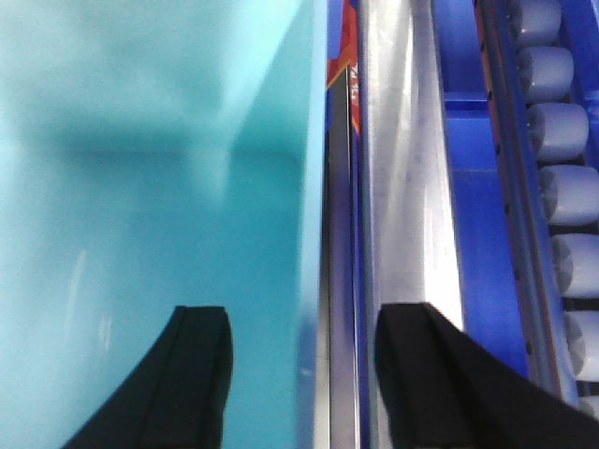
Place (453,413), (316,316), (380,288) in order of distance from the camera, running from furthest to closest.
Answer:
1. (380,288)
2. (316,316)
3. (453,413)

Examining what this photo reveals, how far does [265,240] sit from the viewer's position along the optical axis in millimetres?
220

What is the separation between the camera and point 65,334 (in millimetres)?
206

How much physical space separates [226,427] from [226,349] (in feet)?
0.504

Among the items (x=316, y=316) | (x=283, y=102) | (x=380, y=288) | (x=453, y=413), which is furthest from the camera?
(x=283, y=102)

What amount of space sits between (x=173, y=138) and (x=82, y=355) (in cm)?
10.7

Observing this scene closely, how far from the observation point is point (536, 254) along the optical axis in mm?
226

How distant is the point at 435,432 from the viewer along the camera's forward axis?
7.4 cm

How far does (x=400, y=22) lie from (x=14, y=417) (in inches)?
10.06

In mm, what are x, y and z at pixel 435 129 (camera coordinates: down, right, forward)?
(-36, 60, 209)

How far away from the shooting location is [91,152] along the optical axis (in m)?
0.239

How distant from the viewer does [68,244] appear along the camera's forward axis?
22.1cm

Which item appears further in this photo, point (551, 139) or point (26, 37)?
point (551, 139)

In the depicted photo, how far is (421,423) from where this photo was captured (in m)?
0.076

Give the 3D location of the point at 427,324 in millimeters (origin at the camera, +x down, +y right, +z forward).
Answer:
(24, 27, 101)

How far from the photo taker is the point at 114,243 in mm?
216

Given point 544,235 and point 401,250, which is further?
point 544,235

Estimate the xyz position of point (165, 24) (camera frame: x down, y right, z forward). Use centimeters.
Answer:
(-7.8, -5.7, 19.7)

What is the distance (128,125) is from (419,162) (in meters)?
0.140

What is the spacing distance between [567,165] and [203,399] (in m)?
0.221

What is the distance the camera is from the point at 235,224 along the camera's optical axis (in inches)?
8.65

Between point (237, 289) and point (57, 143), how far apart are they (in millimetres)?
123

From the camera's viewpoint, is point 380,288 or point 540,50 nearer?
point 380,288
